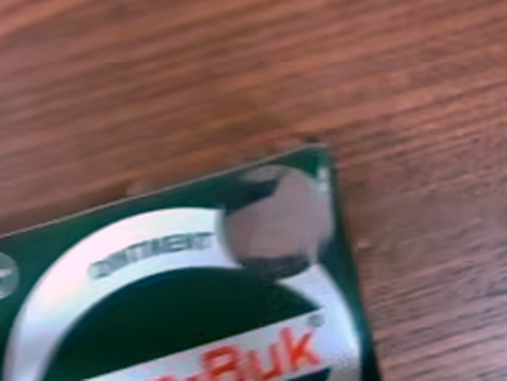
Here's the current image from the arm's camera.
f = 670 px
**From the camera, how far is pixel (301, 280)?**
11.0 cm.

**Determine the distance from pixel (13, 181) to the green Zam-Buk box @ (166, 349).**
About 4.5 cm.

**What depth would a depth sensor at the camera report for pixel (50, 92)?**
The camera is 12.5 cm from pixel (50, 92).

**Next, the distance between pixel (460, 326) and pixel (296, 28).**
Close to 6.8 cm.

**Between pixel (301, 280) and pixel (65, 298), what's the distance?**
My estimate is 3.8 cm.

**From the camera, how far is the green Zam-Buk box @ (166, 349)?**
Estimated at 10.9 cm.

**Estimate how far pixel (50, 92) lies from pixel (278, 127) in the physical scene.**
Around 4.3 cm.

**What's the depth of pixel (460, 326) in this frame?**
Somewhere near 13.7 cm.

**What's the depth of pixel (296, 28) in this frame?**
I'd say 12.6 cm.

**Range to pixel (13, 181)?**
Roughly 12.7 cm from the viewpoint.

